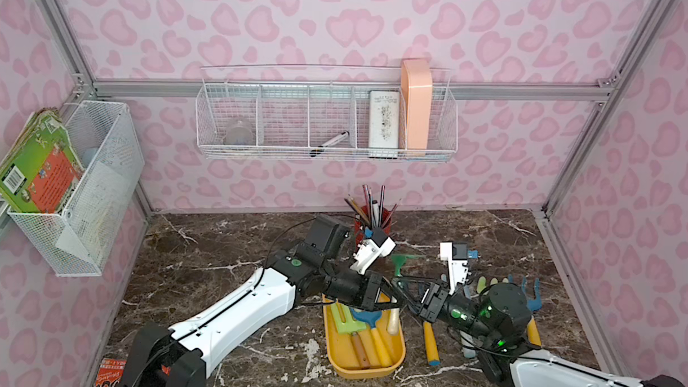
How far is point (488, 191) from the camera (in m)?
1.230
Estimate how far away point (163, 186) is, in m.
1.212
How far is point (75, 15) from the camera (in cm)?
85.9
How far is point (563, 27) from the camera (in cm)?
89.3
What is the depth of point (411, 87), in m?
0.833
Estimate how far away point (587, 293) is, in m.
1.095
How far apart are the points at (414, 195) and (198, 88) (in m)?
0.657
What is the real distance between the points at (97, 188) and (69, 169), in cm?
7.2
